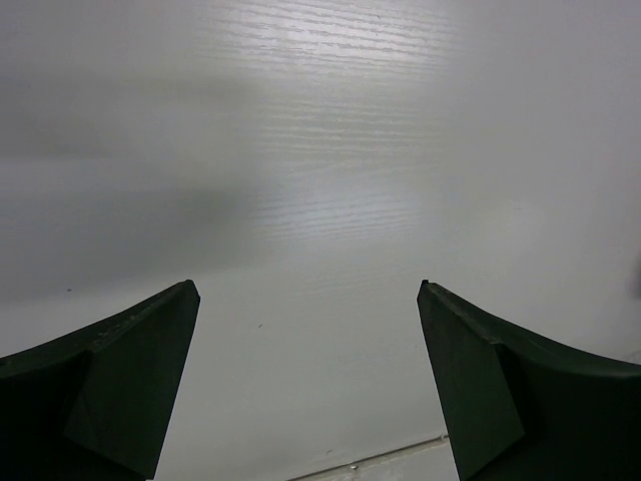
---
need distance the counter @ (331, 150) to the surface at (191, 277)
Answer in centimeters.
10.9 centimeters.
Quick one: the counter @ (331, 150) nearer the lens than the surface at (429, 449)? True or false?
True.
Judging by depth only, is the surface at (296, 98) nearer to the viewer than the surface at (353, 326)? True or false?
True.
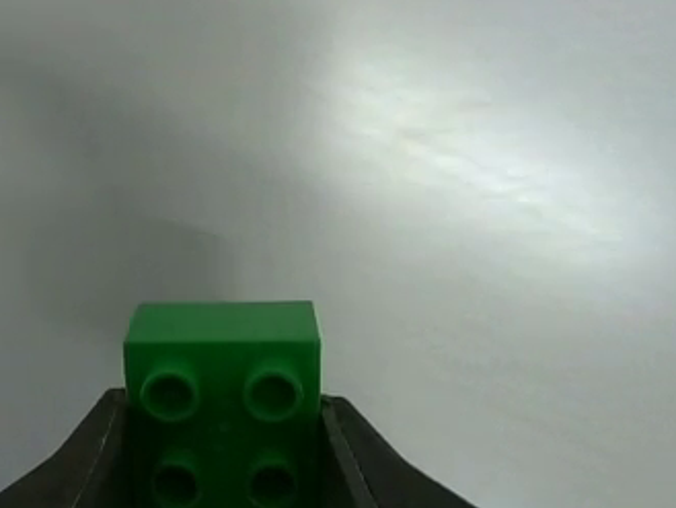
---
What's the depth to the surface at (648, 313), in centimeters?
19.2 centimeters.
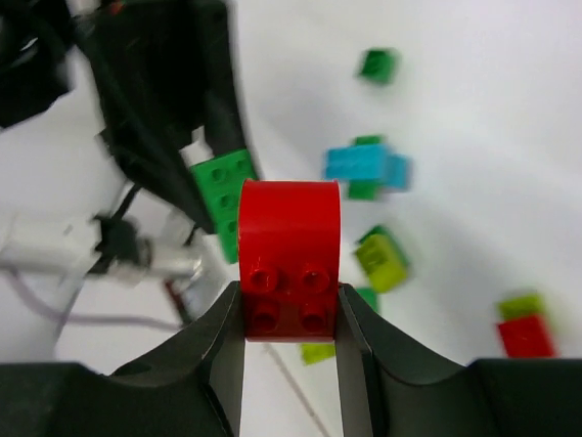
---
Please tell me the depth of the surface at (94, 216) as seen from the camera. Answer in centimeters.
53.1 centimeters.
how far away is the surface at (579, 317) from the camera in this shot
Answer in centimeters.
28.8 centimeters.
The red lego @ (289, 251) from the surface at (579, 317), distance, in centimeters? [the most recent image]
27.8 centimeters.
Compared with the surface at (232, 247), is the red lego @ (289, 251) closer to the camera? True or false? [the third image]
True.
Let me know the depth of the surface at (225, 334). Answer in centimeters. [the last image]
9.5 centimeters.
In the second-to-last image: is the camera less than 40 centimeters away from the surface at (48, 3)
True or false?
True.
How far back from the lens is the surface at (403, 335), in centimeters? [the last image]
9.3 centimeters.
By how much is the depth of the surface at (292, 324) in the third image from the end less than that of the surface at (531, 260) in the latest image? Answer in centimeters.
4.5 centimeters.
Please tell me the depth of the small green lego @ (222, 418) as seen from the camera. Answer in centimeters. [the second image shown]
12.9 centimeters.
